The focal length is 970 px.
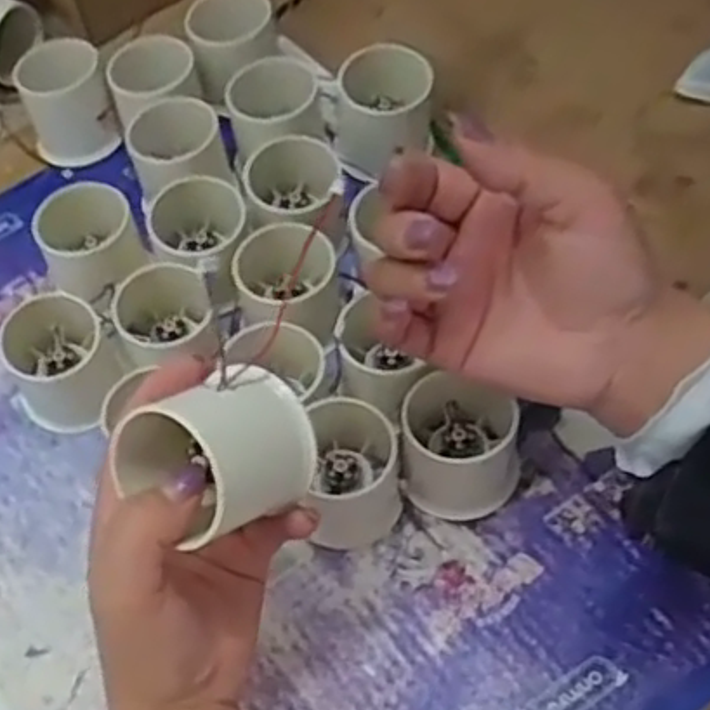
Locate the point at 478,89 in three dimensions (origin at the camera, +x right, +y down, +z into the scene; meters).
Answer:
(0.071, -0.154, 0.621)

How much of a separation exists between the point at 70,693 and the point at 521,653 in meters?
0.207

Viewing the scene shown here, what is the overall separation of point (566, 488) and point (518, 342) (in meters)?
0.110

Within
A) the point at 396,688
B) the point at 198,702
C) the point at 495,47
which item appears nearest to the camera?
the point at 198,702

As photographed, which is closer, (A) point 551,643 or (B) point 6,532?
(A) point 551,643

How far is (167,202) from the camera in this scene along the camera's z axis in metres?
0.543

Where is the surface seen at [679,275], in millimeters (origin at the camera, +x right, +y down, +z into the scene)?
(177, -40, 565)

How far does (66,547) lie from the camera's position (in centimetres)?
46.5

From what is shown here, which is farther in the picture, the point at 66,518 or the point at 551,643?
the point at 66,518

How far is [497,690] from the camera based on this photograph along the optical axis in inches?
16.23

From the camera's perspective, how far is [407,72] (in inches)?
22.85

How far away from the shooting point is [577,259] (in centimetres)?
36.9

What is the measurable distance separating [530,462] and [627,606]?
8.5cm

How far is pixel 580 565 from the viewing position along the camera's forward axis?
0.443 metres

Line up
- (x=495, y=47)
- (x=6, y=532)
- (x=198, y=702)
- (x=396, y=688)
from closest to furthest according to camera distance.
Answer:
(x=198, y=702)
(x=396, y=688)
(x=6, y=532)
(x=495, y=47)

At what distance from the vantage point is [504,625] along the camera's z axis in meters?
0.429

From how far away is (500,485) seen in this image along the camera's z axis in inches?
18.29

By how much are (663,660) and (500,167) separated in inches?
8.66

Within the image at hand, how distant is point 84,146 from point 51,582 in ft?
0.935

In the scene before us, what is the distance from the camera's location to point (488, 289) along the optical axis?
39.4 centimetres

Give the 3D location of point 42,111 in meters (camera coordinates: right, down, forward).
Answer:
(-0.190, -0.144, 0.605)

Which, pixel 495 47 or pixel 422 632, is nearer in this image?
pixel 422 632

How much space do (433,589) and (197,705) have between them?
138 mm
